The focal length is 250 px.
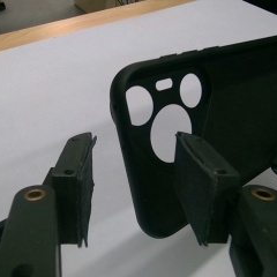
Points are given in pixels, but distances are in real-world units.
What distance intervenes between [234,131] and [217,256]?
4.04 inches

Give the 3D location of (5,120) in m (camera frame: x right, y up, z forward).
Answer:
(-0.146, 0.020, 0.259)

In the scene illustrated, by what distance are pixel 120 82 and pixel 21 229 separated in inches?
2.65

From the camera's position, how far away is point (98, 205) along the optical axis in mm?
209

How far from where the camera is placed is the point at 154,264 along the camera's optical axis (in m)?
0.18

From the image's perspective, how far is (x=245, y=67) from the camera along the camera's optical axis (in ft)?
0.49

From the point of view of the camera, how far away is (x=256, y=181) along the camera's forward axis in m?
0.24

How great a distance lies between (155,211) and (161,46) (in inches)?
12.74

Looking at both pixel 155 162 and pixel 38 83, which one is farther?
pixel 38 83

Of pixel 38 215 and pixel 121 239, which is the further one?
pixel 121 239

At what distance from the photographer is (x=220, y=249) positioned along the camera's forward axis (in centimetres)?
19.8

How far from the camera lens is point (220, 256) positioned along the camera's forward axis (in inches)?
7.66

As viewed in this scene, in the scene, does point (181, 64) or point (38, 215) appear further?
point (181, 64)

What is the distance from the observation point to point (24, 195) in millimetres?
67

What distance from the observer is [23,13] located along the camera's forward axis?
177.7 centimetres

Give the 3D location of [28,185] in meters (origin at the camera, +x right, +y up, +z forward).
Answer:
(-0.098, -0.042, 0.212)

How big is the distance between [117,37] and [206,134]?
0.31 metres
